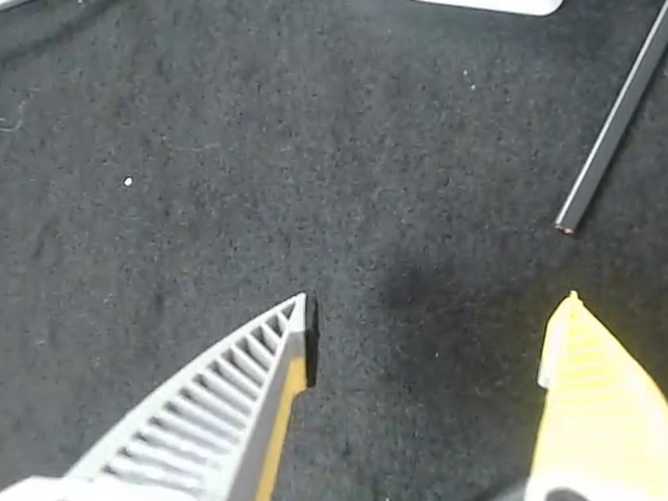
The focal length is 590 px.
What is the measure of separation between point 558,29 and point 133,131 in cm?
11.3

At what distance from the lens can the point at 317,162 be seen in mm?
147

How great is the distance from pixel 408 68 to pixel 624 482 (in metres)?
0.098

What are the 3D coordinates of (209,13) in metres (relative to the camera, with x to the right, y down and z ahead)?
(-0.034, -0.065, 0.159)

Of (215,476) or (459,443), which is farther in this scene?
(459,443)

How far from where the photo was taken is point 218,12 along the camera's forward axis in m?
0.158

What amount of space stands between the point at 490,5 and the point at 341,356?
86 millimetres

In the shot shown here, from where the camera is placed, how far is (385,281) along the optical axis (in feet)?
0.458

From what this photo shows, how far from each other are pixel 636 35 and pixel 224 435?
0.375ft

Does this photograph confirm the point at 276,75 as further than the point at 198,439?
Yes

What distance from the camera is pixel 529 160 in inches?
5.12

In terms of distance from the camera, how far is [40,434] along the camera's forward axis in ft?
0.557

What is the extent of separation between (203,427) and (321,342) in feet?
0.192

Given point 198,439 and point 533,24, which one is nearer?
point 198,439

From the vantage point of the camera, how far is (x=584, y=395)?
0.098m

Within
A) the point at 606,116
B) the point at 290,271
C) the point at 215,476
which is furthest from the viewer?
the point at 290,271

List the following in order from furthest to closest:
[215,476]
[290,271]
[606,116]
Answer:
[290,271], [606,116], [215,476]

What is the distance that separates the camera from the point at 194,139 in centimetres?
15.9

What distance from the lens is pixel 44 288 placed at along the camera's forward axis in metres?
0.173

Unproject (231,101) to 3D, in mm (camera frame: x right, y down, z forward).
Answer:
(-27, -40, 156)

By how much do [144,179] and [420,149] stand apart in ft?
0.252

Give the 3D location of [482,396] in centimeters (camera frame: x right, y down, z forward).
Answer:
(3.3, 3.2, 13.1)

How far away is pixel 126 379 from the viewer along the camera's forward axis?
0.531 ft
